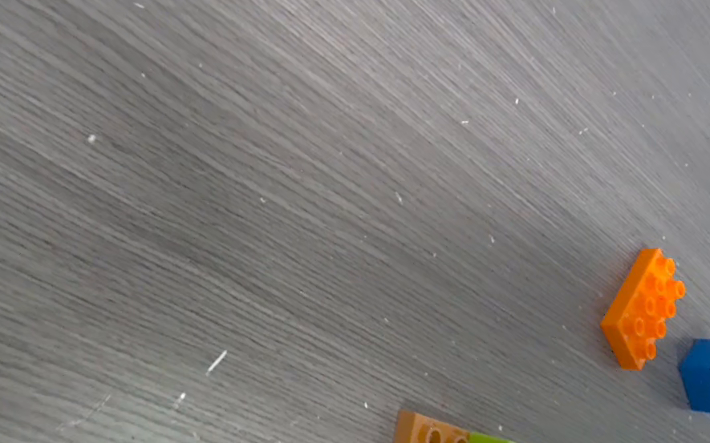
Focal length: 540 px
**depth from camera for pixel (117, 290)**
Roughly 15.7 cm

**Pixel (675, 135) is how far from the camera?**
Roughly 42.5 cm

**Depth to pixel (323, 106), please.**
Roughly 22.4 cm

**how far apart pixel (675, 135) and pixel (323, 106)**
Roughly 29.4 cm

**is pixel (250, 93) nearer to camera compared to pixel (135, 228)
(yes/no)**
No

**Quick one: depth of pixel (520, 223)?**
Roughly 30.2 cm

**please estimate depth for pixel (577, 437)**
Roughly 31.4 cm

